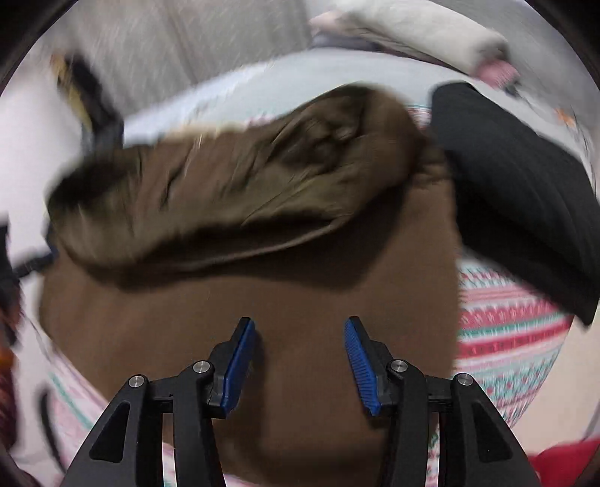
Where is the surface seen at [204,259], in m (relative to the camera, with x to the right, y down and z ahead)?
(-0.069, -0.002, 0.155)

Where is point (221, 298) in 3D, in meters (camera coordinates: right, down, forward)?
(-0.055, 0.025, 0.151)

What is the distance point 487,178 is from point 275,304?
184 mm

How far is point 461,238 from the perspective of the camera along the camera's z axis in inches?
6.95

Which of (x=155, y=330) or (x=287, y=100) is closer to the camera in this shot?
(x=155, y=330)

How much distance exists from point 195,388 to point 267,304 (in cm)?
8.3

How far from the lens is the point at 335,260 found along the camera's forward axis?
145mm

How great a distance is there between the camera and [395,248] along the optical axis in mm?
142

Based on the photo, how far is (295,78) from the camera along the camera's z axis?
587 mm

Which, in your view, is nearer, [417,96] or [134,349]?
[134,349]

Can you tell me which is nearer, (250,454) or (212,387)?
(212,387)

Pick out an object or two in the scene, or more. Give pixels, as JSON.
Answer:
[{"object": "patterned bedspread", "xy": [514, 348]}]

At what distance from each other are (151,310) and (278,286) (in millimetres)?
109

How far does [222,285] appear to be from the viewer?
0.505 feet

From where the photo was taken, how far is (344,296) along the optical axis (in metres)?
0.135

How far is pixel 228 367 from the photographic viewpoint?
0.246 feet

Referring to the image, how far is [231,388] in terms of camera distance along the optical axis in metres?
0.068

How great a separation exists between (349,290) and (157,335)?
14.3 cm
